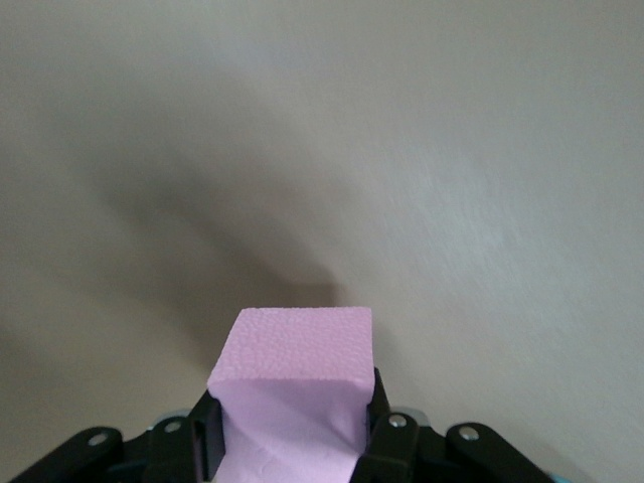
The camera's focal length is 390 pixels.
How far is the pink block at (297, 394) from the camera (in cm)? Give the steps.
True span ≈ 5.3 cm
Endpoints: (211, 394), (371, 394)
Apparent span = 371 - 211 = 160 px
Depth = focal length · true span / apparent span = 390 · 5.3 / 160 = 12.9 cm
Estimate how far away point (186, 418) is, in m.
0.12
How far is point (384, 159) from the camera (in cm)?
20.6
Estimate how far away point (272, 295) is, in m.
0.22
